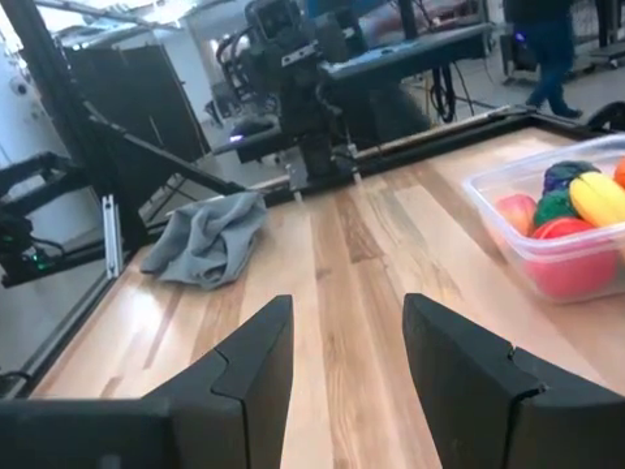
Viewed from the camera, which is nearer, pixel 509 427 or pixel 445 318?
pixel 509 427

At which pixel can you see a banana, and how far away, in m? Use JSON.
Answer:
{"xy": [606, 202], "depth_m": 0.310}

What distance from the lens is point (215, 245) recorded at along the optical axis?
56.6cm

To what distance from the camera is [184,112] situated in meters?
5.17

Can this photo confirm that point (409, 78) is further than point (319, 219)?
Yes

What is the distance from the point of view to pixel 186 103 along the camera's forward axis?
5.25 m

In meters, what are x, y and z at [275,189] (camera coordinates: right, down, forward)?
(-0.072, -0.087, 0.822)

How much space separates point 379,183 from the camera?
0.70m

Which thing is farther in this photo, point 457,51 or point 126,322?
point 457,51

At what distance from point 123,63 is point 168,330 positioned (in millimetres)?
4772

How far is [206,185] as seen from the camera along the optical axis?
739 millimetres

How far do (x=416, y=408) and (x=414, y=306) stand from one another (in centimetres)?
21.5

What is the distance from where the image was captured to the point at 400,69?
110.6 cm

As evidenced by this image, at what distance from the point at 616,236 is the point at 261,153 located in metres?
0.93

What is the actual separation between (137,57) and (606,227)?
522.6 cm

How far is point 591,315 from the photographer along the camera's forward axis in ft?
1.01

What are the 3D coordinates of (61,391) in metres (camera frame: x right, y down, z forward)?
(-0.259, 0.162, 0.429)

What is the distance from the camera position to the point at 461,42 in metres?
1.11
